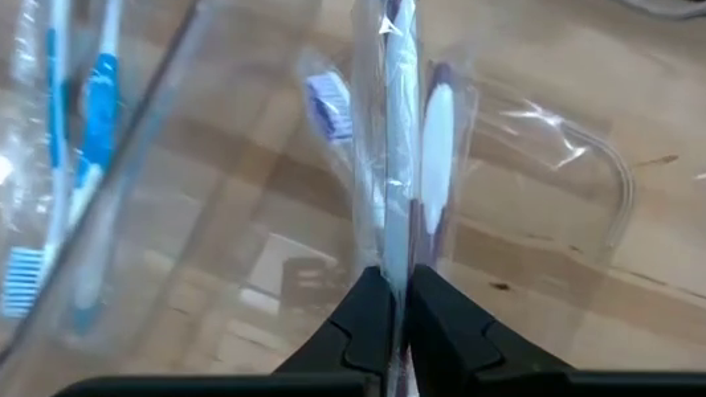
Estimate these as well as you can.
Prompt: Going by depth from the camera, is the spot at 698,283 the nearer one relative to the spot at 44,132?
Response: yes

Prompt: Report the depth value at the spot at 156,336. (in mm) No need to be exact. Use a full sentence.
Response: The spot at 156,336 is at a depth of 169 millimeters.

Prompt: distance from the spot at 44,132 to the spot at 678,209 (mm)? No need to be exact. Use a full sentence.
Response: The segment joining the spot at 44,132 and the spot at 678,209 has a length of 259 millimeters.

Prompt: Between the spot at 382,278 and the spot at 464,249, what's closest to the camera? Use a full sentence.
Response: In this photo, of the spot at 382,278 and the spot at 464,249, the one closer to the camera is the spot at 382,278.

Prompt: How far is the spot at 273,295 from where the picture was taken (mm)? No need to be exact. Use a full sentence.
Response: In camera coordinates, the spot at 273,295 has a depth of 165 millimeters.

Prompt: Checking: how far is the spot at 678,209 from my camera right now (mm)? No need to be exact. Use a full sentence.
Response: From the lens, the spot at 678,209 is about 151 millimeters away.

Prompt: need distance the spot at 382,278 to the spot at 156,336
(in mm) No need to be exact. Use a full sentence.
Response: The distance separating the spot at 382,278 and the spot at 156,336 is roughly 118 millimeters.

